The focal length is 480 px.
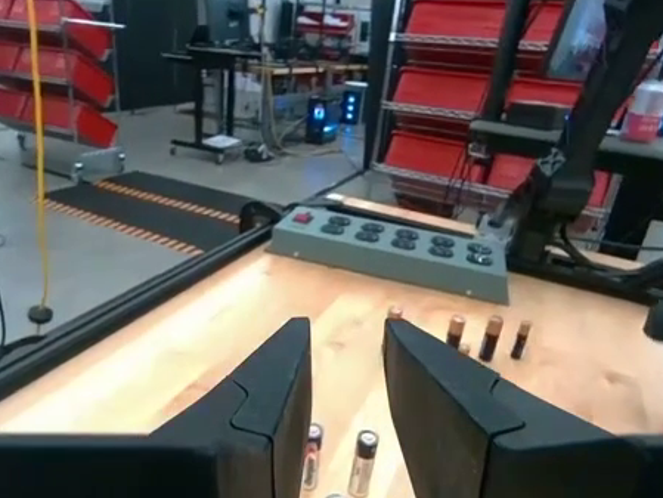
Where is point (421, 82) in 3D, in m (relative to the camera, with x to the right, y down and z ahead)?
(0.513, -0.958, 2.796)

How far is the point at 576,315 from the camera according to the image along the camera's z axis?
63.7 cm

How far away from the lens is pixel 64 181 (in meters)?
3.68

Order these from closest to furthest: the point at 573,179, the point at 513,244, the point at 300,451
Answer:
the point at 300,451
the point at 573,179
the point at 513,244

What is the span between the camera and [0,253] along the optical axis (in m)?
2.46

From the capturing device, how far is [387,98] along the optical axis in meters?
2.93

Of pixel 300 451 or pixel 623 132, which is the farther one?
pixel 623 132

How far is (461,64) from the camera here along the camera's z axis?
267.9cm

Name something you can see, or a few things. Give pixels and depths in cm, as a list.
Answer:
- scattered batteries [363, 461]: 32.1 cm

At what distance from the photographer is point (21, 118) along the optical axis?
3.67m

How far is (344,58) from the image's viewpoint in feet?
18.77

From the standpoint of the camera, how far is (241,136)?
5458mm

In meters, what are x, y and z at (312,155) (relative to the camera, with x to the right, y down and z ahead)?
(-0.220, -1.022, 5.293)

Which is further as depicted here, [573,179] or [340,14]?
[340,14]

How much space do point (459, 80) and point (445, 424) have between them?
9.362 ft

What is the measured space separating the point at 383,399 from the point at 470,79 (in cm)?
255.1

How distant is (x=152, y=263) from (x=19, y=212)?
3.959 feet

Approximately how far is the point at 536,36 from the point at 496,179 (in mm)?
744
